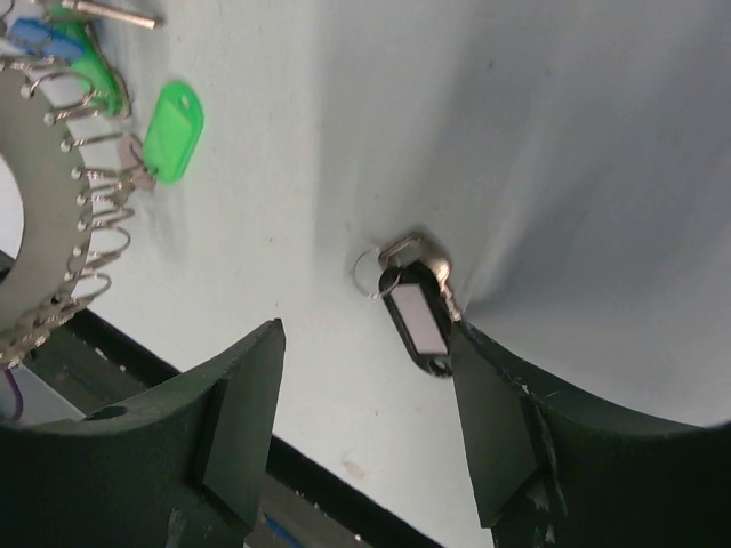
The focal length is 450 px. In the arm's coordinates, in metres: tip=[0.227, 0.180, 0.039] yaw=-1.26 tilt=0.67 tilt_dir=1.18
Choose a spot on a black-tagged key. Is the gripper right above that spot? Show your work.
Black-tagged key: at (417, 323)
Spot straight below the gripper: (394, 303)
Error right in the picture ~ 0.009 m
Error up in the picture ~ -0.008 m
Picture right, in the arm's axes = (cos(yaw), sin(yaw)) = (cos(-1.26), sin(-1.26)) = (0.306, -0.952)
Picture up, in the arm's axes = (-sin(yaw), cos(yaw)) = (0.952, 0.306)
Move = error right * picture right + error up * picture up = 0.009 * (0.306, -0.952) + (-0.008) * (0.952, 0.306) = (-0.005, -0.011) m
Target = tip + move = (0.227, 0.180) + (-0.005, -0.011) = (0.222, 0.169) m
Distance to move = sqrt((-0.005)**2 + (-0.011)**2) = 0.012 m
Lined up (within 0.02 m)? 0.012 < 0.02, so yes
